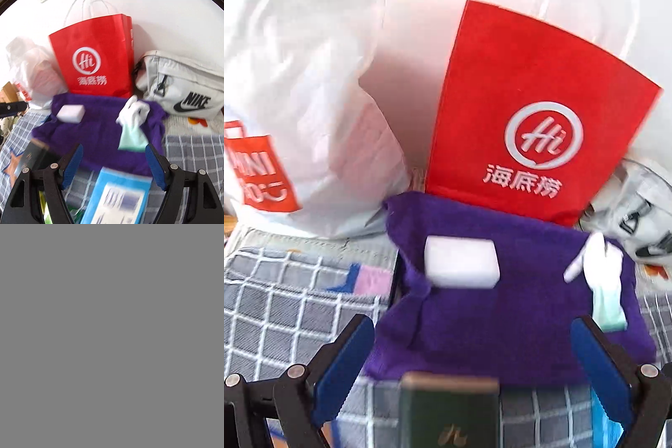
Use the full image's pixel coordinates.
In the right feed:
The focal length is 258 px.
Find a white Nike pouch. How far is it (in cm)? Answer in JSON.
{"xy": [653, 214], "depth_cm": 34.0}
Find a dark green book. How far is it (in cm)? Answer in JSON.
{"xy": [448, 436], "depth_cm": 15.0}
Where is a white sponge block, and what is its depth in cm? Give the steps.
Location: (462, 262)
Edges: (424, 261), (497, 263)
Size in the image = sqrt((497 - 424)**2 + (263 - 261)**2) = 73 px
Physical size ~ 8.2 cm
Distance from the camera = focal length * physical size / size in the image = 258 * 8.2 / 73 = 29.0 cm
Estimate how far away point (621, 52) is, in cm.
24.8
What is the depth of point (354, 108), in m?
0.164
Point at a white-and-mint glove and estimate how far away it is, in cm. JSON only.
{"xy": [601, 280], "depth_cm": 30.4}
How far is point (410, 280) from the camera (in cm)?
25.0
